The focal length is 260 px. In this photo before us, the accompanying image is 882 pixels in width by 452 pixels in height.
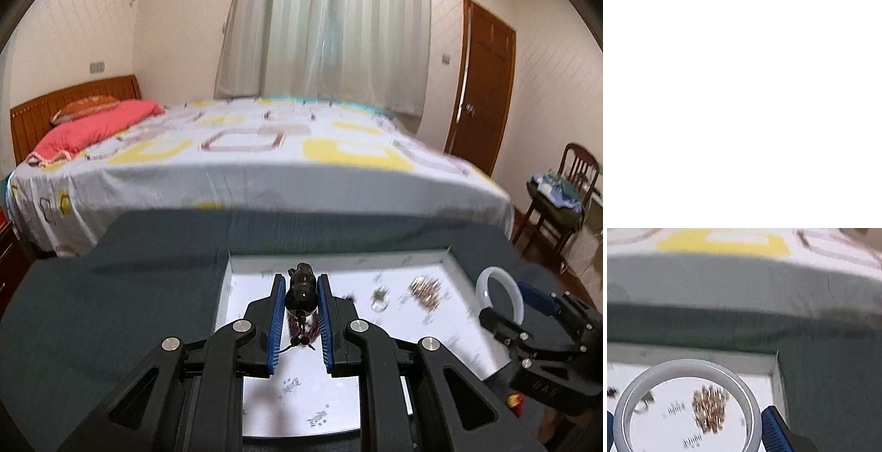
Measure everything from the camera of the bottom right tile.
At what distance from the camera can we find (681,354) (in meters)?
0.286

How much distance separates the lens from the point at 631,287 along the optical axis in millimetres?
449

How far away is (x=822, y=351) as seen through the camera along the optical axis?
373 mm

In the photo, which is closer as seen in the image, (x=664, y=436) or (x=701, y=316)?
(x=664, y=436)

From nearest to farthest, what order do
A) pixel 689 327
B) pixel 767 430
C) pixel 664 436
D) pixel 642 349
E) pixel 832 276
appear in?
pixel 767 430 < pixel 664 436 < pixel 642 349 < pixel 689 327 < pixel 832 276

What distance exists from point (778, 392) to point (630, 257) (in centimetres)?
36.3

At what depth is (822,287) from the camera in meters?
0.434

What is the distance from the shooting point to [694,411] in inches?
9.79

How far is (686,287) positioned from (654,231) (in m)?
0.270

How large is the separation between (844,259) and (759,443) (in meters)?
0.470

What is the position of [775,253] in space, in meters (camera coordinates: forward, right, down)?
(0.453, 0.060, -0.153)

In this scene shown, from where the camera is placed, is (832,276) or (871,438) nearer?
(871,438)

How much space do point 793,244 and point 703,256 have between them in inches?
8.44

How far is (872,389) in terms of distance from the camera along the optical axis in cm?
31.5

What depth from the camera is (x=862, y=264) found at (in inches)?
19.07

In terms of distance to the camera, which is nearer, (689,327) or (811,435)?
(811,435)

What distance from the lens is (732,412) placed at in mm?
254

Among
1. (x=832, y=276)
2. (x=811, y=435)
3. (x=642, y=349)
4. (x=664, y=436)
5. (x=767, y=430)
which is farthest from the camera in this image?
(x=832, y=276)

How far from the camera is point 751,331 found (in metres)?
0.397

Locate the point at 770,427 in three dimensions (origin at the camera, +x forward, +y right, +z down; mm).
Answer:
(108, 12, 37)

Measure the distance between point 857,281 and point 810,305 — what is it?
0.099 meters

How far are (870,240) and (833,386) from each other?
183.6 centimetres

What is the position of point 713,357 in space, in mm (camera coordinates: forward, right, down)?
(287, -34, 19)
